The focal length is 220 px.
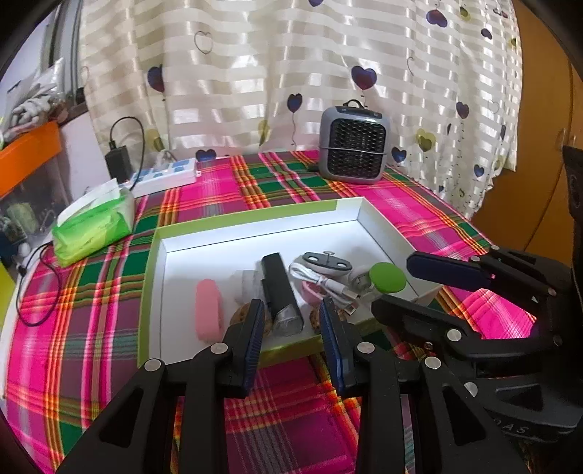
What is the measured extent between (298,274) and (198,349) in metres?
0.10

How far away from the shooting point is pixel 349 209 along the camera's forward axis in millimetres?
268

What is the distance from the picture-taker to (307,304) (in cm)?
18.1

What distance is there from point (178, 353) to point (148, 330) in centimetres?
3.0

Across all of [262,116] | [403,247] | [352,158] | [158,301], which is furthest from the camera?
[262,116]

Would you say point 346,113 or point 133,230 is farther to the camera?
point 346,113

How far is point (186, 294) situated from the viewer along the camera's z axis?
0.611 feet

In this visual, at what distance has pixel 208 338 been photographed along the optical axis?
0.14m

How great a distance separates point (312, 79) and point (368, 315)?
1.524ft

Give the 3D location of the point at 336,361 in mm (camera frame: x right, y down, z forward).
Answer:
(17, 42, 73)

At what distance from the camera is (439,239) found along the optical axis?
0.27 metres

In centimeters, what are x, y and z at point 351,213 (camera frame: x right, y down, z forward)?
(7.5, -4.2, 27.2)

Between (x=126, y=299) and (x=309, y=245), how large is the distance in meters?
0.20

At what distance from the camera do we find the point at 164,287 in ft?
0.62

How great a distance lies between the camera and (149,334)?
133 mm

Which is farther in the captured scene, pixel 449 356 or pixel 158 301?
pixel 158 301

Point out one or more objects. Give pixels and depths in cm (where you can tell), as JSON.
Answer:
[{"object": "box", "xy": [251, 226], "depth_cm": 23.9}, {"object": "torch", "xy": [279, 292], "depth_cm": 16.4}, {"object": "plaid worktop", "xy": [91, 292]}, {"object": "grey oval gadget", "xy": [326, 261], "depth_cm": 20.0}, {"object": "pink bar", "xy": [208, 310], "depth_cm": 15.1}]

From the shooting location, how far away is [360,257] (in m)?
0.23
